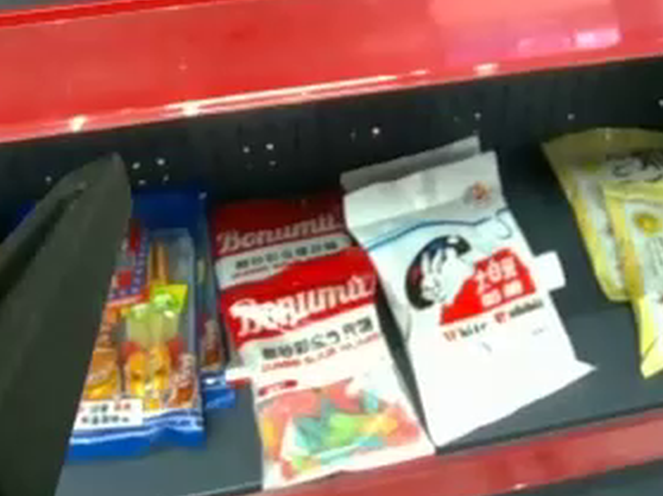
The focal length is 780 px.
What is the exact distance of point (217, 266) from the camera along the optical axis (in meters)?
0.676

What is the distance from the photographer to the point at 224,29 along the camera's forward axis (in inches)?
9.47

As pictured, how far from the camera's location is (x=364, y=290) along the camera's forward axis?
60.9 centimetres

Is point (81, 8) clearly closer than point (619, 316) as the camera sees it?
Yes

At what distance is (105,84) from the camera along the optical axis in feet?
0.801

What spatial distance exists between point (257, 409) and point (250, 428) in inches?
0.69

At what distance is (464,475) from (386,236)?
0.199 meters

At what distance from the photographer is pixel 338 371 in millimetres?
590

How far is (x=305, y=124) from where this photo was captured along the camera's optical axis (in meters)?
0.704

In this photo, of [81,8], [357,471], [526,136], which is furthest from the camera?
[526,136]

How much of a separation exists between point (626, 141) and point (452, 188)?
21.0cm

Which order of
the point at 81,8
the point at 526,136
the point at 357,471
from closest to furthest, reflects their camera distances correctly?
1. the point at 81,8
2. the point at 357,471
3. the point at 526,136

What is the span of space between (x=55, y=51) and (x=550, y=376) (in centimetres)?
47.1

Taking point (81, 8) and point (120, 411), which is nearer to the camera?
point (81, 8)

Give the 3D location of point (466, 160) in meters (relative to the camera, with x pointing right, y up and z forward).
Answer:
(0.119, 0.076, 0.664)

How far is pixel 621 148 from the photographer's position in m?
0.740

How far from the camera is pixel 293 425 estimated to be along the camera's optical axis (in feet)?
1.903

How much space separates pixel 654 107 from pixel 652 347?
11.07 inches

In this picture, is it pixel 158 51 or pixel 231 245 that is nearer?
pixel 158 51

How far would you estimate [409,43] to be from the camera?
25.0cm

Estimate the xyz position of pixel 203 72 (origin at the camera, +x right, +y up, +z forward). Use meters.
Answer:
(-0.040, 0.056, 0.245)

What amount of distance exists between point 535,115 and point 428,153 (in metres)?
0.115

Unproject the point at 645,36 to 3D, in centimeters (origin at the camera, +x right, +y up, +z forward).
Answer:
(10.9, 7.3, 25.9)
